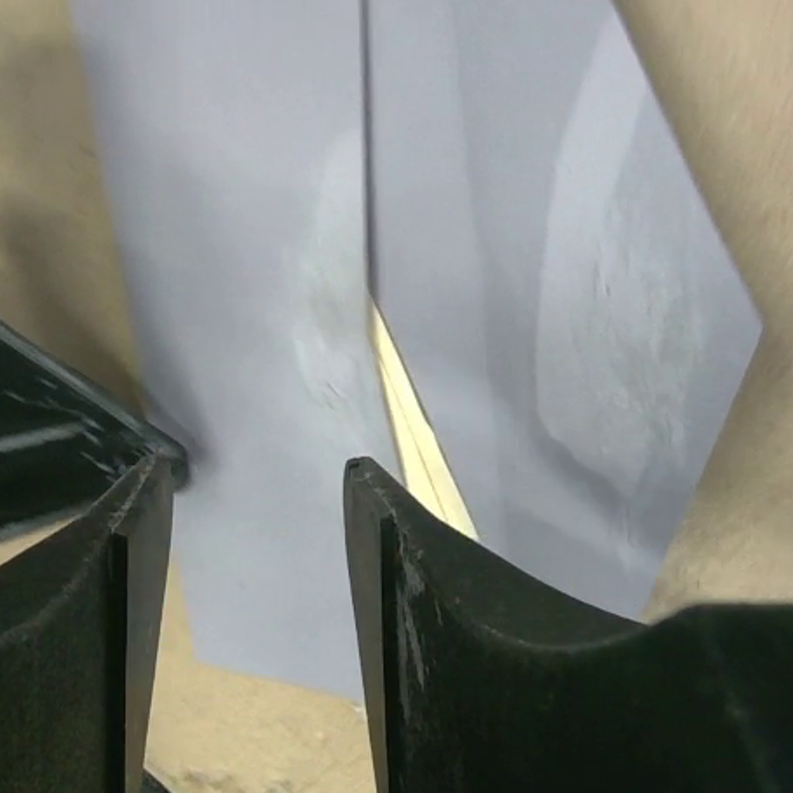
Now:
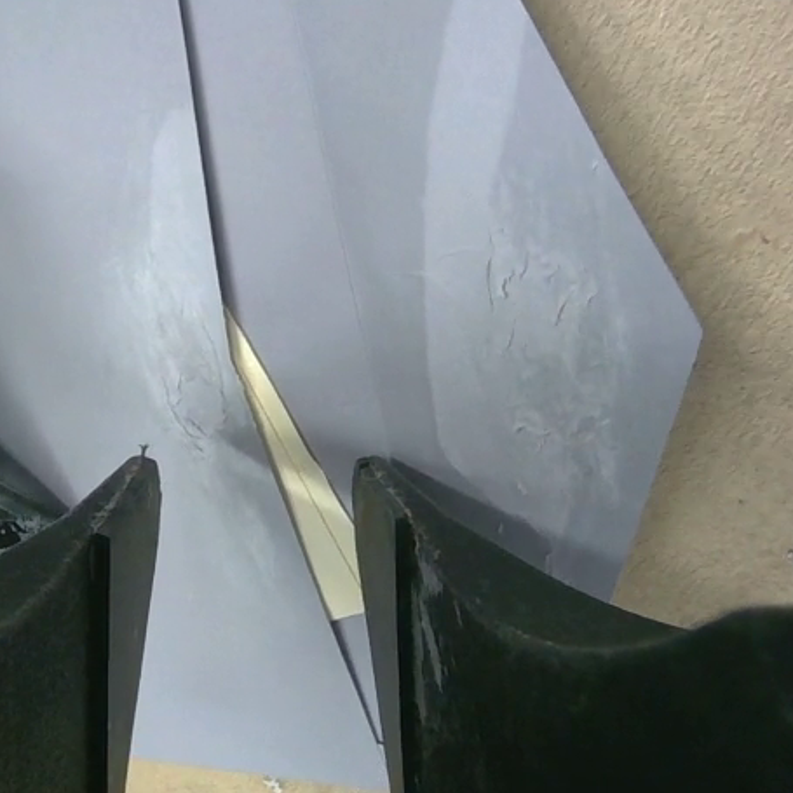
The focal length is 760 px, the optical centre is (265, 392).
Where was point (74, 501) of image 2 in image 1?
[201, 453]
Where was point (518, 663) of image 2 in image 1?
on the gripper
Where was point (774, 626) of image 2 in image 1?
on the gripper
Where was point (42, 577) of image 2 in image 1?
on the gripper
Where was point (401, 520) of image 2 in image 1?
on the gripper
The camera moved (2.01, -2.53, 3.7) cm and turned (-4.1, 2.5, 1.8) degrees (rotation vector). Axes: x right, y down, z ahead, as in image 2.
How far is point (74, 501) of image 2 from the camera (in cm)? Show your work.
Match in image 1: (201, 453)
Lens distortion: small
With the camera's turn undone = (201, 453) rotated by (4.1, -2.5, -1.8) degrees = (169, 401)
Disparity in y = 401 - 501 = -100 px
Pixels from centre = 401 - 392 = 9 px
Depth = (focal length · move down - pixels from centre · move ahead) / disparity = (760 · (-2.53) - 9 · 3.7) / (-100) = (-1922.8 - 33.3) / (-100) = -1956.1 / (-100) = 19.6 cm
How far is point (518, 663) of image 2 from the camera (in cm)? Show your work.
Match in image 1: it moves with the camera, so can't triangulate
Estimated depth ≈ 7.2 cm
